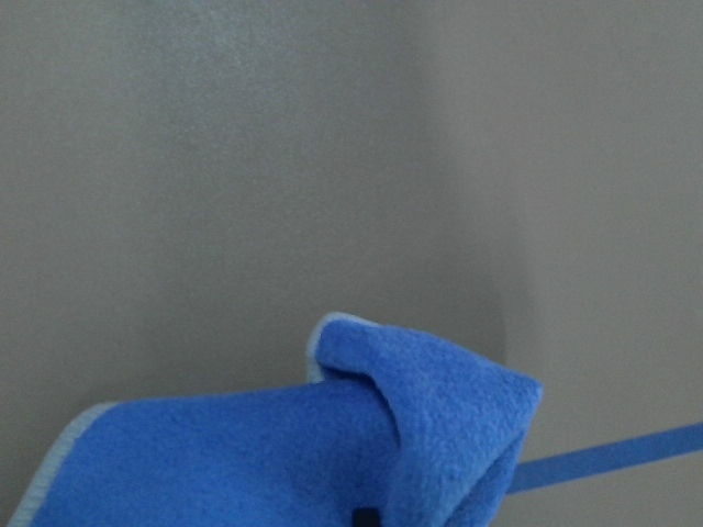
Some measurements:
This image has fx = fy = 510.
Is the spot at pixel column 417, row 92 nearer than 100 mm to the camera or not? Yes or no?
no
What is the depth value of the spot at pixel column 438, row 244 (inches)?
7.2 in
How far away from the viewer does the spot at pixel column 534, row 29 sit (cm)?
18.7 cm
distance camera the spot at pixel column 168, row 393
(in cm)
17.4 cm
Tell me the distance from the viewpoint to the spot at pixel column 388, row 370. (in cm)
14.1 cm
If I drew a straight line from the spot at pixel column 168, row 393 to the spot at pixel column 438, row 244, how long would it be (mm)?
108 mm
